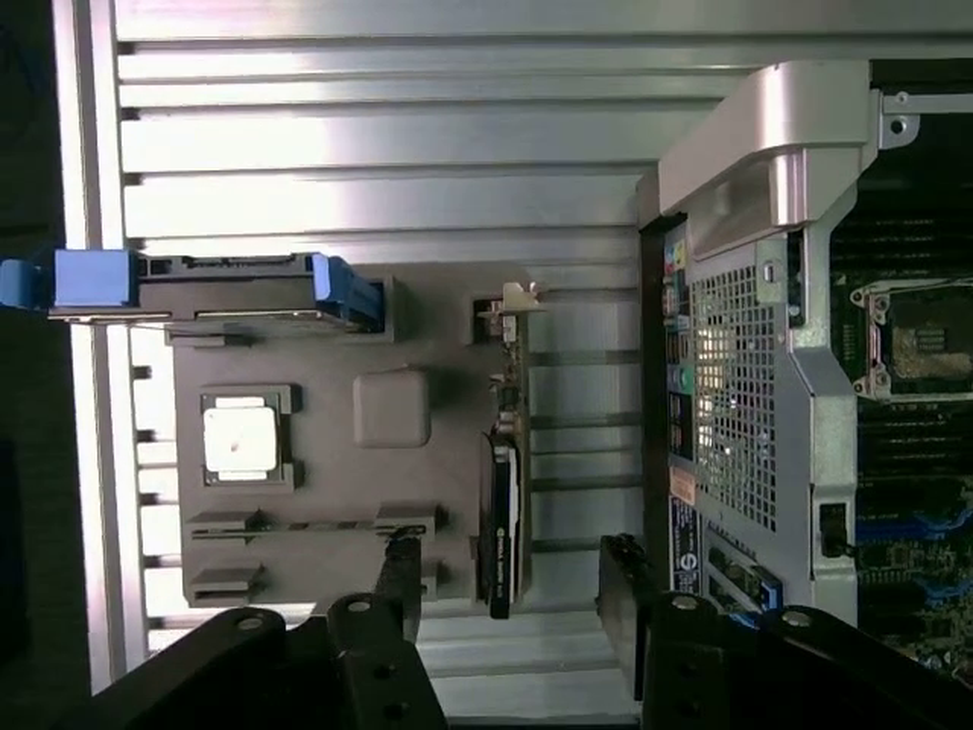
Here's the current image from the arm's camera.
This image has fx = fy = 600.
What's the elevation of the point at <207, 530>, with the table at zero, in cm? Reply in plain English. Measured up from the table, the point at <207, 530> is at 3.0 centimetres.
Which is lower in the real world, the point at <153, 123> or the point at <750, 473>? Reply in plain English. Of the point at <153, 123> and the point at <750, 473>, the point at <153, 123> is lower.
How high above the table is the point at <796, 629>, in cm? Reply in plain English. The point at <796, 629> is 28.5 centimetres above the table.
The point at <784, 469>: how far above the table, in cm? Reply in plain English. Measured up from the table, the point at <784, 469> is at 14.9 centimetres.
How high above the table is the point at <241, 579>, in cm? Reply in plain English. Measured up from the table, the point at <241, 579> is at 2.7 centimetres.
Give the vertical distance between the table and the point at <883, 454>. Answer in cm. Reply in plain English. The point at <883, 454> is 1.8 centimetres above the table.
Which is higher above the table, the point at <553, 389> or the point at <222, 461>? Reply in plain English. Of the point at <553, 389> and the point at <222, 461>, the point at <222, 461> is higher.
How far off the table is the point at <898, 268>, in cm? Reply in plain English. Measured up from the table, the point at <898, 268> is at 1.8 centimetres.
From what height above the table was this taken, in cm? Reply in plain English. The camera is 37.7 centimetres above the table.
